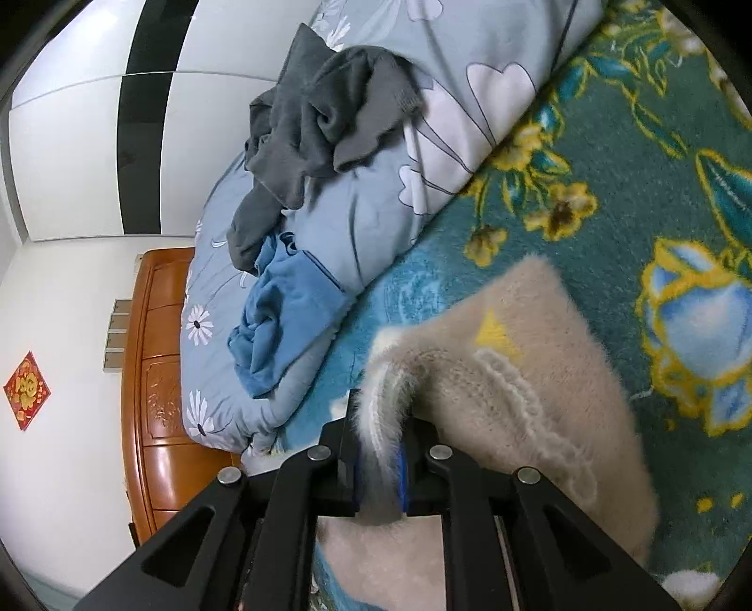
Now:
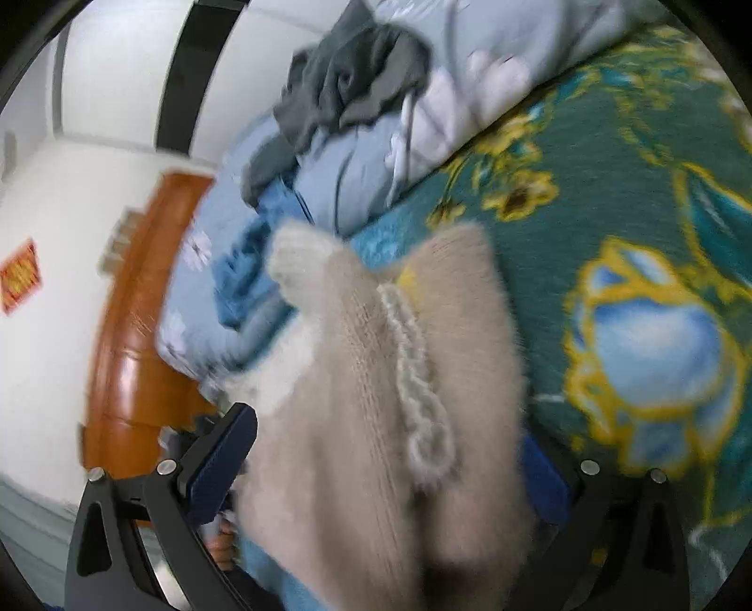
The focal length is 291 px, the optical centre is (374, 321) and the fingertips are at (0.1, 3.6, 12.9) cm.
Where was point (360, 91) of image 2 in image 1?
[345, 128]
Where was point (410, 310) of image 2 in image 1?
[515, 369]
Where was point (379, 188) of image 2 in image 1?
[399, 228]
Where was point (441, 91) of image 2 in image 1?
[445, 113]
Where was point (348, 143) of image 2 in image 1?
[347, 186]
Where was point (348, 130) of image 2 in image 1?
[344, 172]
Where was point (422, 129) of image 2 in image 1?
[434, 158]
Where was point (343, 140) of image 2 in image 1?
[338, 183]
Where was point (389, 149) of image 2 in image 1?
[401, 185]
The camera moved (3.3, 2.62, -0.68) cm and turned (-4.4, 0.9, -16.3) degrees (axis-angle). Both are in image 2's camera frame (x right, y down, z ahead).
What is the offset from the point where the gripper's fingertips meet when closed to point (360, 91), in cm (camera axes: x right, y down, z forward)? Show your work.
Match in image 1: (345, 128)
Lens distortion: too large to triangulate
Depth ≈ 18.6 cm
Right of the camera ≈ -1.2 cm
Down from the camera ≈ -19.3 cm
Offset = (right, down, depth) - fingertips = (-1.2, -19.3, 18.6) - (0.1, 3.6, 12.9) = (-1.3, -22.9, 5.7) cm
Between the fingers? no
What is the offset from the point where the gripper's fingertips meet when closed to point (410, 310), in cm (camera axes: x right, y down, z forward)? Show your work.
Match in image 1: (515, 369)
Lens distortion: too large to triangulate
Depth ≈ 11.6 cm
Right of the camera = (x - centre x) × depth / focal length = (410 - 374) × 11.6 / 291 = 1.4 cm
Down from the camera = (y - centre y) × depth / focal length = (310 - 321) × 11.6 / 291 = -0.4 cm
Offset = (right, down, depth) - fingertips = (1.4, -0.4, 11.6) - (0.1, 3.6, 12.9) = (1.3, -4.0, -1.3) cm
Between the fingers? no
